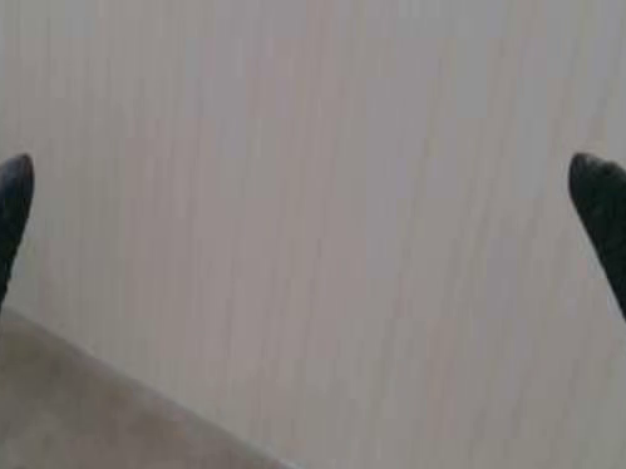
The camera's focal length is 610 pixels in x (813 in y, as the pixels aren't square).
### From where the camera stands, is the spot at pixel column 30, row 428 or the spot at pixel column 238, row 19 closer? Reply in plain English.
It's the spot at pixel column 238, row 19.

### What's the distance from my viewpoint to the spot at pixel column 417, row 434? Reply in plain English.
Maybe 75.0 cm.

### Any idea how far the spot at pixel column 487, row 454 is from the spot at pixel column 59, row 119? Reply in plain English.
Around 61.5 cm, point to point.

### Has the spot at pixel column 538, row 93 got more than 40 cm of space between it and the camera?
yes

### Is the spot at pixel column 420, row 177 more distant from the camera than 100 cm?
no

